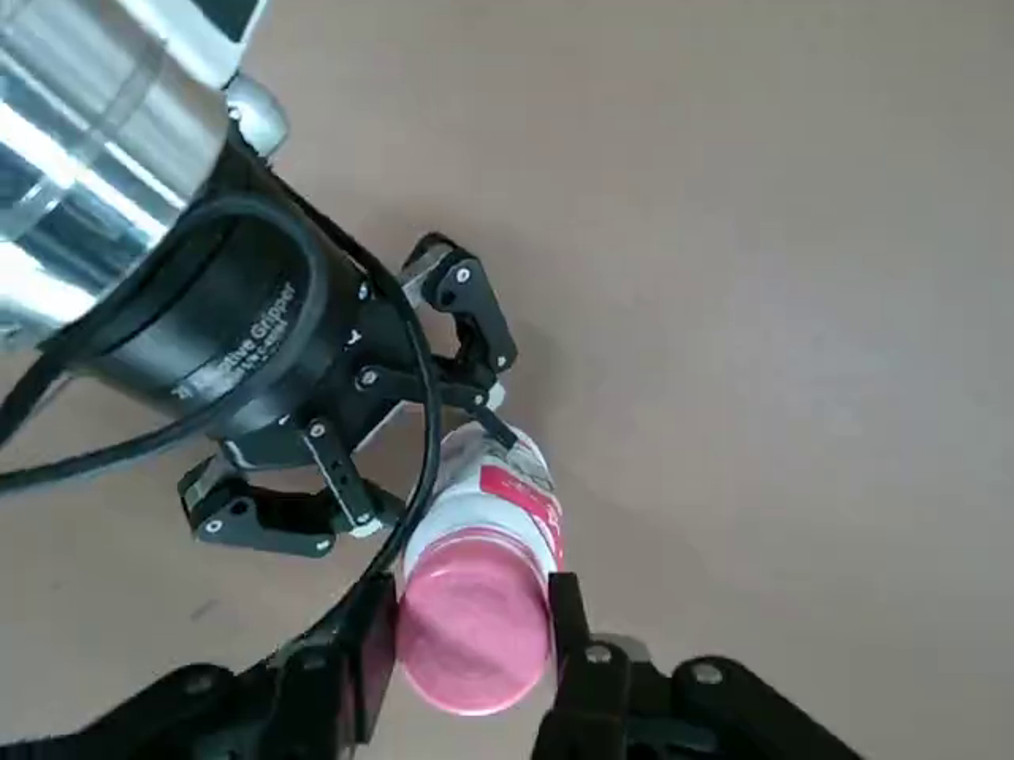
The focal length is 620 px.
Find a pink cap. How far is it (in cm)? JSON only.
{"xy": [472, 618], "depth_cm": 14.4}
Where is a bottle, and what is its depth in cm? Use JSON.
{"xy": [484, 550], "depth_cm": 14.9}
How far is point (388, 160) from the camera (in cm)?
33.3
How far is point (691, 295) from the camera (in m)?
0.342
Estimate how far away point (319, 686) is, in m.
0.099
